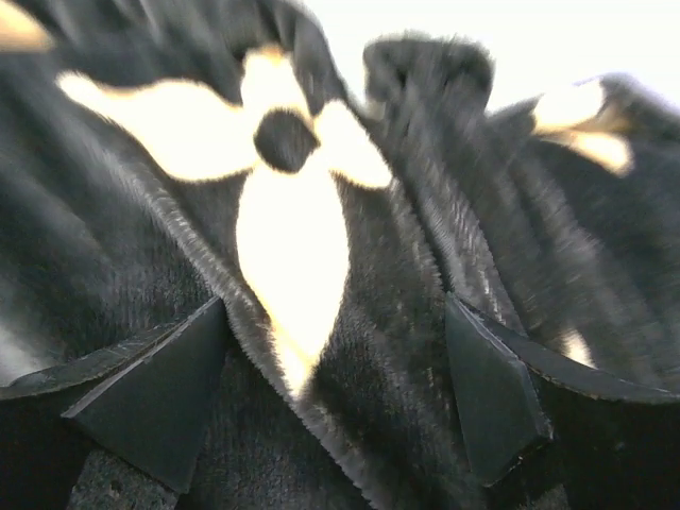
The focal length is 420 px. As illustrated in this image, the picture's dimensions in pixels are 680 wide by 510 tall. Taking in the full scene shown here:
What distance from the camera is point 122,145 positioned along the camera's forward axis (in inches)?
6.85

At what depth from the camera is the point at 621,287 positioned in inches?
6.39

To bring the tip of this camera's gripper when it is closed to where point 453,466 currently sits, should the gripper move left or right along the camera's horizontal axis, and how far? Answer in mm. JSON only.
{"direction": "right", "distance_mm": 37}

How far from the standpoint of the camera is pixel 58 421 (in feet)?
0.203

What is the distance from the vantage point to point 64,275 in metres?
0.146

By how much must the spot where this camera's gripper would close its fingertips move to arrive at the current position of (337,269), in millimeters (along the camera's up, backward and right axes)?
(12, -5, 1)

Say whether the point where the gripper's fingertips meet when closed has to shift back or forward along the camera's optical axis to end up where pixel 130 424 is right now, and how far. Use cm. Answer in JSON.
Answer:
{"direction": "back", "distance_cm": 6.8}

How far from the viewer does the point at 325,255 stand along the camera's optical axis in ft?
0.516

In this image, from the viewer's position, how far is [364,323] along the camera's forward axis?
0.476 ft

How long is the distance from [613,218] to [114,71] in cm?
24.4

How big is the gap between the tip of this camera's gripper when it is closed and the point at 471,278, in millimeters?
52

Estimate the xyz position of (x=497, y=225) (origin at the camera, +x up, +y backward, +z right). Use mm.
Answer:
(11, -170, 61)

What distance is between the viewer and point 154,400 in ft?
0.300

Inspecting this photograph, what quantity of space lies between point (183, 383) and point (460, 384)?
7.7 cm

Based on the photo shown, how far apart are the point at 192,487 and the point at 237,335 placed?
0.046 meters

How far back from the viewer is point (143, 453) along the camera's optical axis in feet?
0.286

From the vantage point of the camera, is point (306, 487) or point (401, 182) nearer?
point (306, 487)

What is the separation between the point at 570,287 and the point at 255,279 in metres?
0.119

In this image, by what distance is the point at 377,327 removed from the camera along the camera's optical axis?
14.5cm

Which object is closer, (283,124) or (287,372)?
(287,372)

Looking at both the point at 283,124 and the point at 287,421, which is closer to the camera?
the point at 287,421

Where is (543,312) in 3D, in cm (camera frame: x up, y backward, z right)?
(-2.2, -15.3, 7.2)

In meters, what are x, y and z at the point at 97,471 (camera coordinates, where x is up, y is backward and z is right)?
(-0.038, -0.072, -0.044)

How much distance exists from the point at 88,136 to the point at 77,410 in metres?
0.149

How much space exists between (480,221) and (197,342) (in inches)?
4.63
